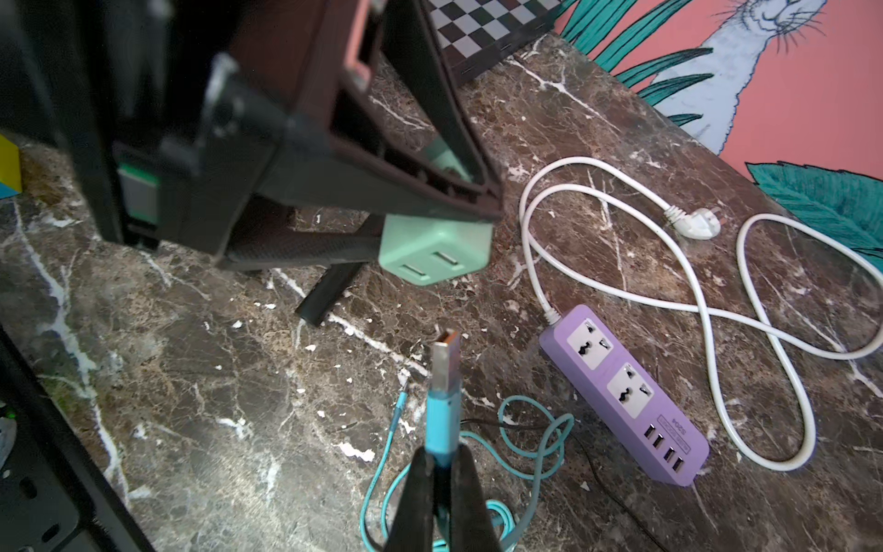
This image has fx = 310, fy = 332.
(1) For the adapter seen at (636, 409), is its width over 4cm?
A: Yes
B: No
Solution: A
